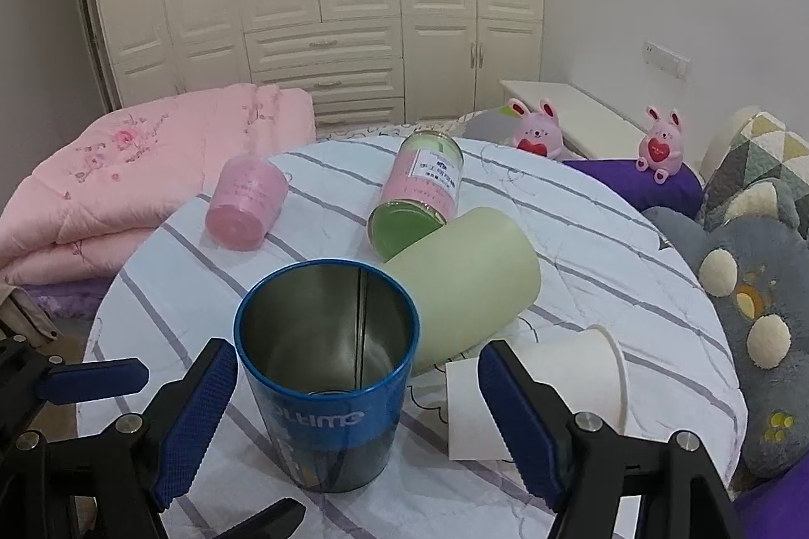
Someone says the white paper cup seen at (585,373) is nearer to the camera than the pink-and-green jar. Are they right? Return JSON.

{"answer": "yes"}

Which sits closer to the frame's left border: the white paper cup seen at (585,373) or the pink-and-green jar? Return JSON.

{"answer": "the pink-and-green jar"}

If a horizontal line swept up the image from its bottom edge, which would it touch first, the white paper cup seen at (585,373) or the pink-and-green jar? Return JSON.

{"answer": "the white paper cup"}

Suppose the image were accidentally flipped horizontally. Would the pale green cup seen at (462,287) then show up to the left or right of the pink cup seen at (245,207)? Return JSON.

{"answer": "left"}

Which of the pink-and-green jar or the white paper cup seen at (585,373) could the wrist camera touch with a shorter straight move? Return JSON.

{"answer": "the white paper cup"}

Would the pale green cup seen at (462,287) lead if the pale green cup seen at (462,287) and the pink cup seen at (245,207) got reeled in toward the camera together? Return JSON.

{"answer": "yes"}

